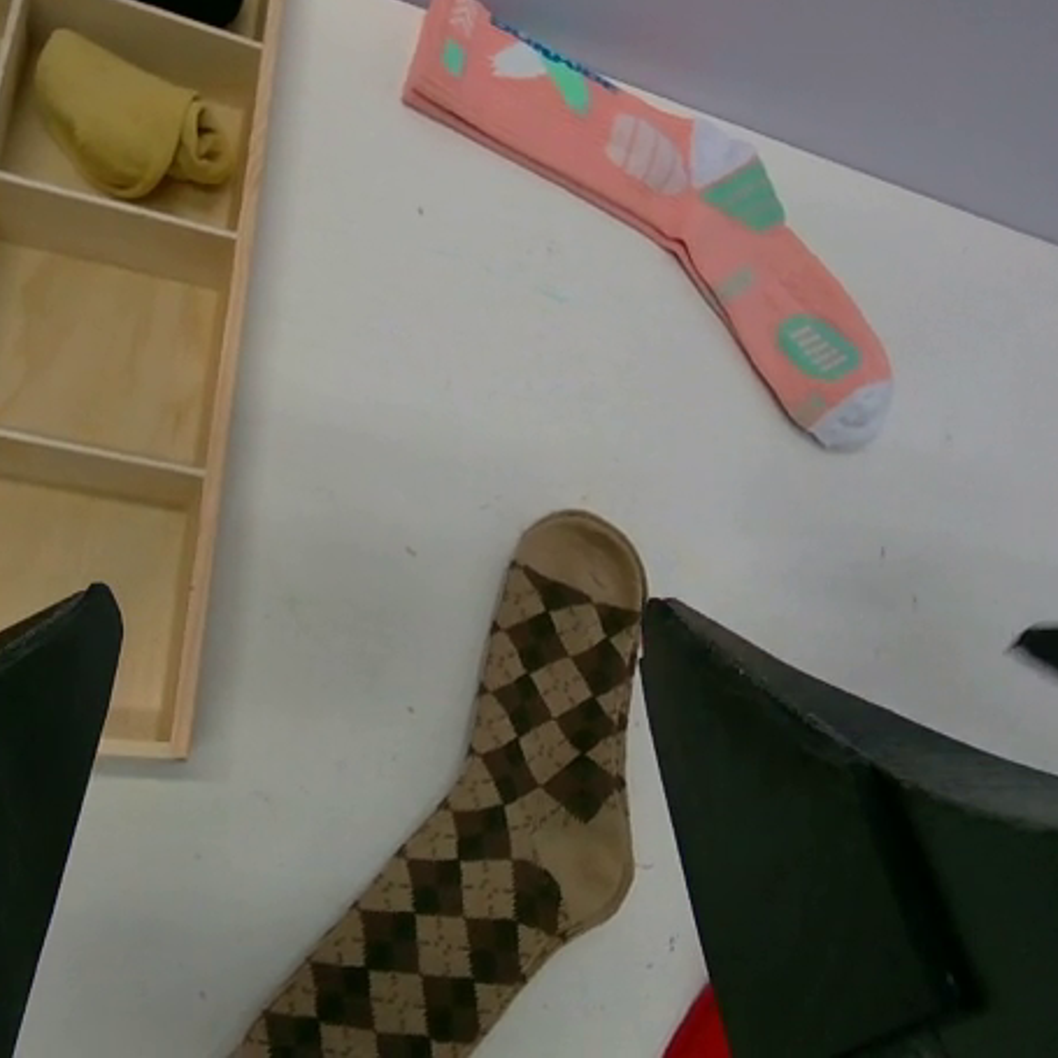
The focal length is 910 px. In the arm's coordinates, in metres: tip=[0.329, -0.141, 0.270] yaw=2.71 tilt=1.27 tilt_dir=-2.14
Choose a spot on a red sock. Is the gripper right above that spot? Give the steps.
Red sock: pixel (698, 1024)
Spot straight below the gripper: (167, 736)
Gap right in the picture ≈ 0.263 m
Gap up in the picture ≈ -0.114 m
Picture right, in the arm's axes = (cos(yaw), sin(yaw)) = (cos(2.71), sin(2.71)) = (-0.908, 0.418)
Picture up, in the arm's axes = (-sin(yaw), cos(yaw)) = (-0.418, -0.908)
Move = gap right · picture right + gap up · picture up = 0.263 · (-0.908, 0.418) + (-0.114) · (-0.418, -0.908) = (-0.191, 0.213) m
New position = tip + move = (0.329, -0.141) + (-0.191, 0.213) = (0.138, 0.072) m
Length of the move = √((-0.191)² + 0.213²) = 0.286 m
Lined up (within 0.02 m)? 0.286 ≥ 0.02, so no
